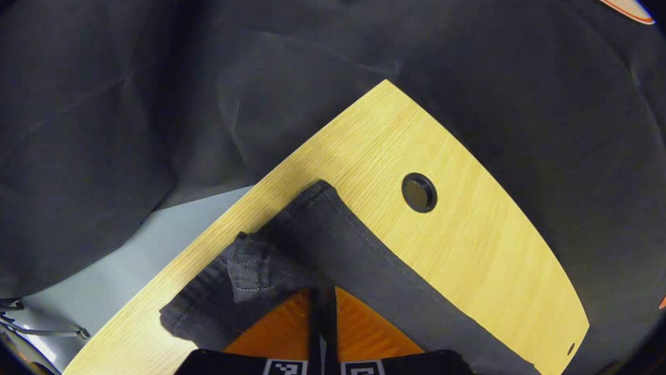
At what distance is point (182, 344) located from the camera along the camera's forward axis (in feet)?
0.473

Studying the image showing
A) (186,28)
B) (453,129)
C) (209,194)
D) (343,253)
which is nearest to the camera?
(343,253)

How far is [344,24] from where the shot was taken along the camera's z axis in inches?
14.69

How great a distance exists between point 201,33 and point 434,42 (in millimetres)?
410

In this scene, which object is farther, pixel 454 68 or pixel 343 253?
pixel 454 68

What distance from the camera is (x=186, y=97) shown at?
461 millimetres

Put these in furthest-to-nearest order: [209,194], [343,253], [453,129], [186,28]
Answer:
[209,194]
[453,129]
[186,28]
[343,253]

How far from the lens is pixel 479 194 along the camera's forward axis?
353 millimetres

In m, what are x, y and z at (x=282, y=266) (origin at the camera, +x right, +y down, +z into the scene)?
(-0.040, 0.074, 0.198)

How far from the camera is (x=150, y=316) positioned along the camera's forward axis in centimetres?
14.2

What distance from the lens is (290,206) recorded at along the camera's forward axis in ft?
0.761

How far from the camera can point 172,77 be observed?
37.6 cm

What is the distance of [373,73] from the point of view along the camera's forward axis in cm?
44.7

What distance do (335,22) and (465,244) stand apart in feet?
1.522

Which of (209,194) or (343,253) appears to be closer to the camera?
(343,253)

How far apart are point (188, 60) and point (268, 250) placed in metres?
0.439

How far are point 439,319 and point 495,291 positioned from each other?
0.407 feet

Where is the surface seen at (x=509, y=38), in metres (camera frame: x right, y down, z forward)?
(0.260, -0.240, 0.242)

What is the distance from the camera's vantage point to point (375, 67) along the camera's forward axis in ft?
1.422

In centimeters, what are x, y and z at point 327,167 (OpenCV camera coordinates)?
(-0.6, -2.5, 27.6)

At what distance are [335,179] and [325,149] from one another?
42 millimetres

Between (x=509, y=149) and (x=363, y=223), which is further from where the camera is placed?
(x=509, y=149)

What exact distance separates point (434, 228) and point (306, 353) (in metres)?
0.256
